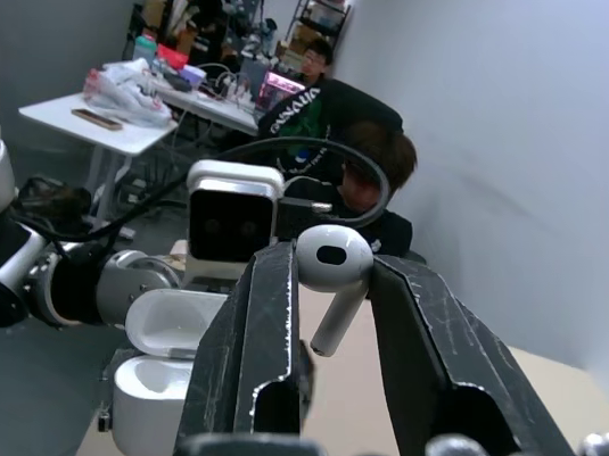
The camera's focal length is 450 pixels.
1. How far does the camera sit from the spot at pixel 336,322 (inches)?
Approximately 4.9 inches.
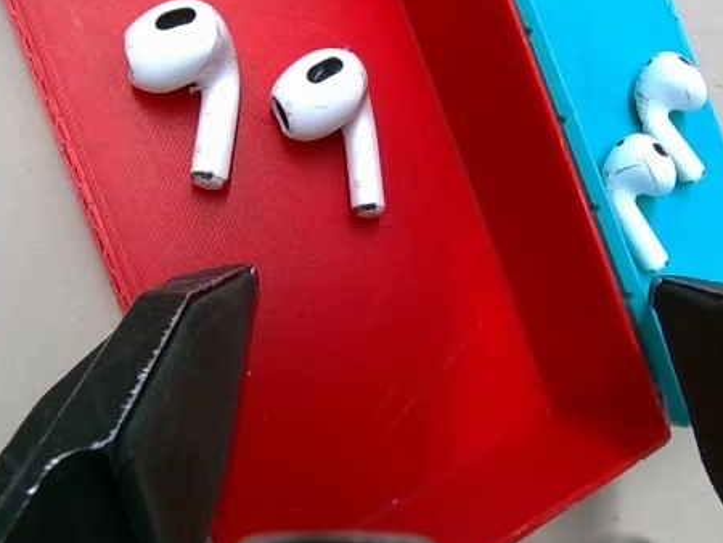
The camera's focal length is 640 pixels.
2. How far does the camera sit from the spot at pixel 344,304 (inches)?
Approximately 4.6 inches.
